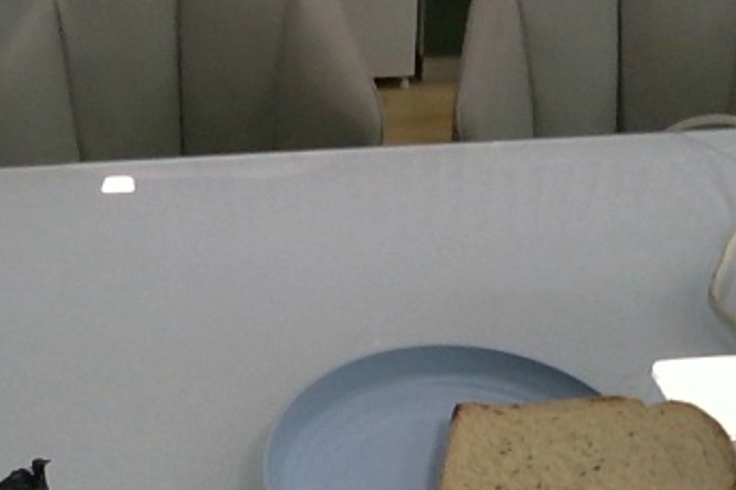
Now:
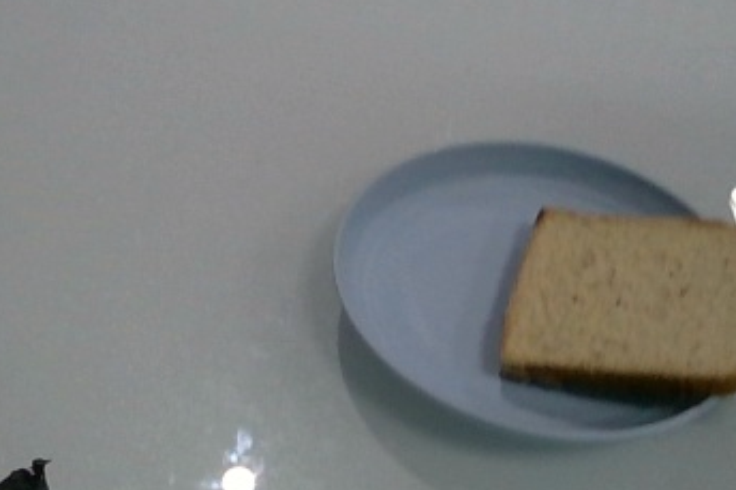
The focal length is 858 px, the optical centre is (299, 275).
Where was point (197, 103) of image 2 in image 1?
[120, 341]
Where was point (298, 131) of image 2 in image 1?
[219, 357]
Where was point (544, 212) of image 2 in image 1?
[459, 408]
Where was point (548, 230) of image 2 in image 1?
[465, 424]
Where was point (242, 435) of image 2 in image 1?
out of view
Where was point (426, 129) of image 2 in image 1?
[341, 342]
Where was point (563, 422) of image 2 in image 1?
out of view
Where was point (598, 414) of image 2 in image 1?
out of view
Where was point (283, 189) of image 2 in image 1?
[209, 414]
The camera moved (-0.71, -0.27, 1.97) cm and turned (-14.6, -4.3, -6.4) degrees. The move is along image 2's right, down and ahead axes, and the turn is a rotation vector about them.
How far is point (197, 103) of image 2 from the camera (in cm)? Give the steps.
Same point in image 1: (120, 341)
Lens distortion: small
With the camera's turn undone = (120, 341) rotated by (14.6, 4.3, 6.4) degrees = (190, 105)
Shift in x = 190 - 197 = -7 px, too small to triangulate
Depth ≈ 55.8 cm
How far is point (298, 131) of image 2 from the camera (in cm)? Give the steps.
Same point in image 1: (219, 357)
Lens distortion: small
With the camera's turn undone = (219, 357) rotated by (14.6, 4.3, 6.4) degrees = (287, 132)
Shift in x = 287 - 298 = -11 px
Pixels from centre = 287 - 299 = -12 px
Depth = (focal length · move right - pixels from centre · move ahead) / shift = (858 · (-0.71) - (-12) · 1.97) / (-11) = (-609.18 - (-23.64)) / (-11) = -585.54 / (-11) = 53.2 cm
